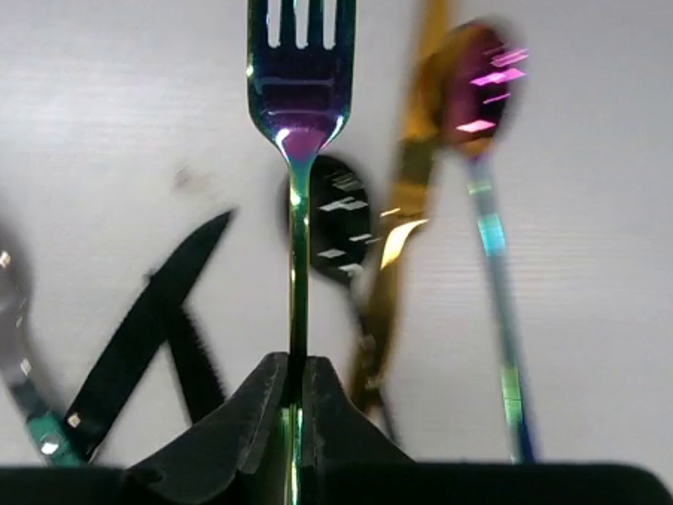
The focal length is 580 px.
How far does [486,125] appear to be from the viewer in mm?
242

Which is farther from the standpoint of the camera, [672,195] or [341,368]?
[672,195]

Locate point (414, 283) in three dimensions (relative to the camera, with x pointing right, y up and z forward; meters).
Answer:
(0.034, -0.014, 0.255)

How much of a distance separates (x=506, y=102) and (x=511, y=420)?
14.0cm

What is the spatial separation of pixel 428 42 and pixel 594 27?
76 millimetres

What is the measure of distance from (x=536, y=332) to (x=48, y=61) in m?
0.23

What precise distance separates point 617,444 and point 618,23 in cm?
19.2

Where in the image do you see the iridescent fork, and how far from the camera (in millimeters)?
[295, 97], 135 millimeters

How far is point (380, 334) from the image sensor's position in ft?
0.83

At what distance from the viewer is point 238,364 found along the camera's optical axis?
245 millimetres

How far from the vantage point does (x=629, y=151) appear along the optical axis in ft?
0.88

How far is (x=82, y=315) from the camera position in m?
0.23

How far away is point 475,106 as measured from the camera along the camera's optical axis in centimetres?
23.7

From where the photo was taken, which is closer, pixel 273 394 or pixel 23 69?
pixel 273 394

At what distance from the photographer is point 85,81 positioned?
0.23 metres

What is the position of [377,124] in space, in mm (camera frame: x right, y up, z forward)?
(17, 53, 250)

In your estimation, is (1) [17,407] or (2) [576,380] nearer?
(1) [17,407]

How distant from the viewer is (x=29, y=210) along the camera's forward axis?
23.0 cm
